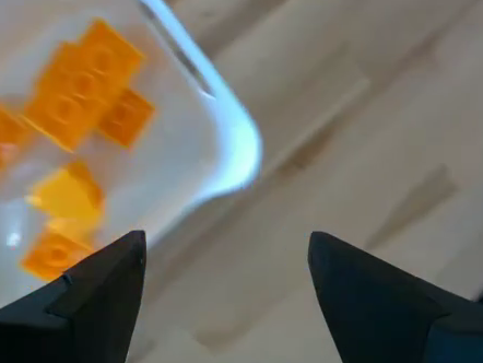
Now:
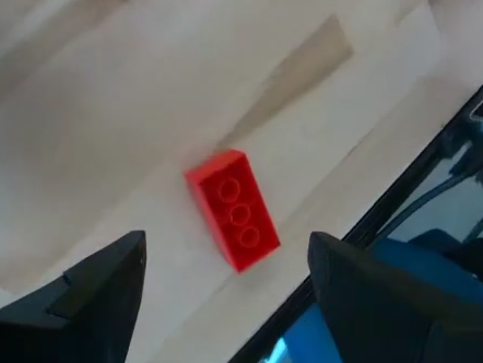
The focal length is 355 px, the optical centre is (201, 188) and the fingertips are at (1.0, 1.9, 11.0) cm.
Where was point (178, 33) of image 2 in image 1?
[333, 185]
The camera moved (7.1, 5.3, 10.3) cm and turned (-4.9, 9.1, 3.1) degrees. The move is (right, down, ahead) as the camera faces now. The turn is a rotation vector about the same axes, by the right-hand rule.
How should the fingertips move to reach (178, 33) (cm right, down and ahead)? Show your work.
In image 1: (333, 185)
Lens distortion: small
Without the rotation = (333, 185) rotated by (4.9, -9.1, -3.1) degrees = (271, 150)
Shift in y = 150 − 33 = 117 px
Pixels from centre = 150 − 188 = -38 px
Depth = (focal length × move down − pixels from centre × move ahead) ÷ shift = (355 × 5.3 − (-38) × 10.3) ÷ 117 = (1881.5 − (-391.4)) ÷ 117 = 2272.9 ÷ 117 = 19.4 cm
Right of the camera = (x − centre x) × depth ÷ focal length = (178 − 201) × 19.4 ÷ 355 = -1.3 cm
Down from the camera = (y − centre y) × depth ÷ focal length = (33 − 188) × 19.4 ÷ 355 = -8.5 cm
From the fingertips = (right, down, depth) − fingertips = (-1.3, -8.5, 19.4) − (1.0, 1.9, 11.0) = (-2.3, -10.4, 8.4) cm
Between the fingers? no
